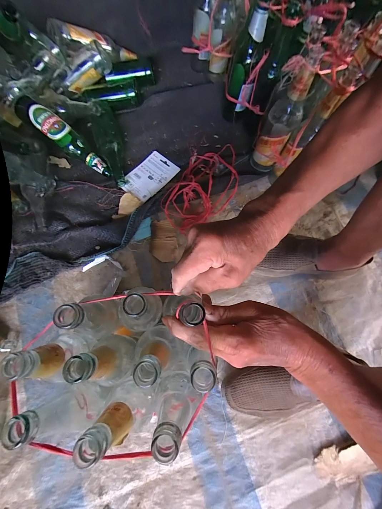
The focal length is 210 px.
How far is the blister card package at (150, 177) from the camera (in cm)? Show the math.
Opposite edges: (130, 194), (168, 159)
Actual span ≈ 14.4 cm
Span in pixels = sqrt((168 - 130)^2 + (194 - 159)^2) = 52 px
Distance from the camera = focal length * actual span / span in pixels = 210 * 14.4 / 52 = 58.2 cm
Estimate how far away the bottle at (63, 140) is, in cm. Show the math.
Opposite edges: (15, 102), (111, 174)
Actual span ≈ 32.3 cm
Span in pixels = sqrt((111 - 15)^2 + (174 - 102)^2) = 120 px
Distance from the camera = focal length * actual span / span in pixels = 210 * 32.3 / 120 = 56.5 cm
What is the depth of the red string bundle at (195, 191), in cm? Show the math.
Opposite edges: (231, 145), (176, 229)
Actual span ≈ 26.1 cm
Span in pixels = sqrt((231 - 176)^2 + (229 - 145)^2) = 100 px
Distance from the camera = focal length * actual span / span in pixels = 210 * 26.1 / 100 = 54.8 cm
